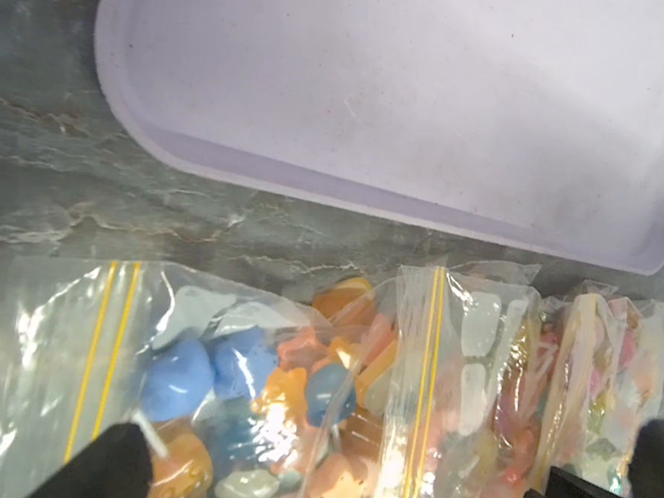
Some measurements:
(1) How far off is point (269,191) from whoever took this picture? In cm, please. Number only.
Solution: 16.7
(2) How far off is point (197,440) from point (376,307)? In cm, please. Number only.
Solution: 7.9
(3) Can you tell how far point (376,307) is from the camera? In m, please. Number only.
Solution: 0.214
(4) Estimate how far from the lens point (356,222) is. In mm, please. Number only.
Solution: 207
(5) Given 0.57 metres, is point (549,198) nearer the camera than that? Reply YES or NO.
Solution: YES
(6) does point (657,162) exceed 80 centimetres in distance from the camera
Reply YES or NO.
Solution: NO
